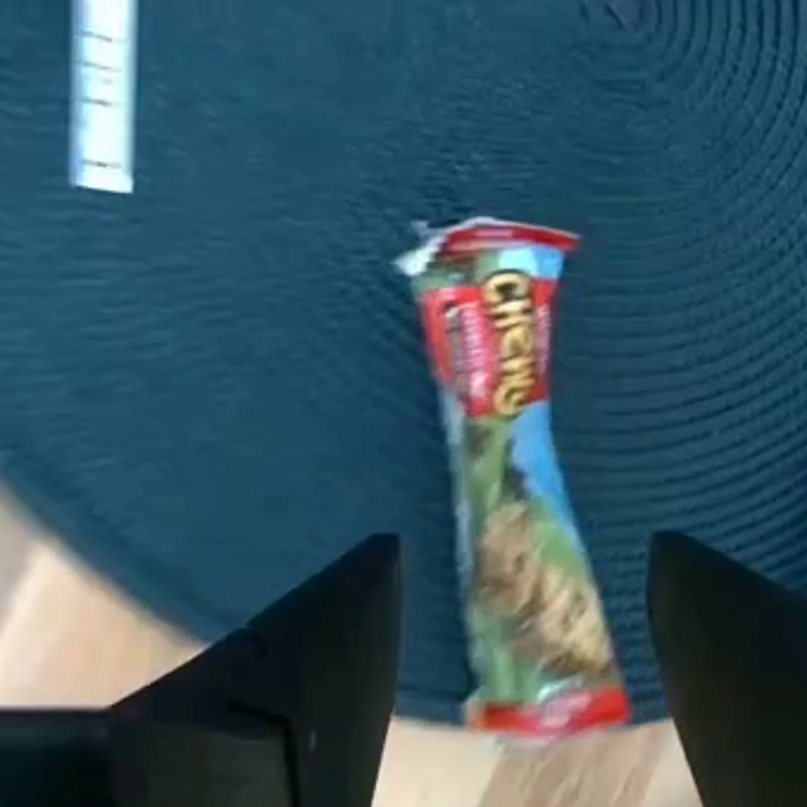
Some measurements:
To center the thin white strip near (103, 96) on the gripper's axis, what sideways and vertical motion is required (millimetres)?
left: 93 millimetres, up: 69 millimetres
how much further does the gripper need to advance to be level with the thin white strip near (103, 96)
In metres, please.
approximately 0.097 metres
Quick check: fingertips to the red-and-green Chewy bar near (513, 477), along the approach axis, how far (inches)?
approximately 3.2 inches
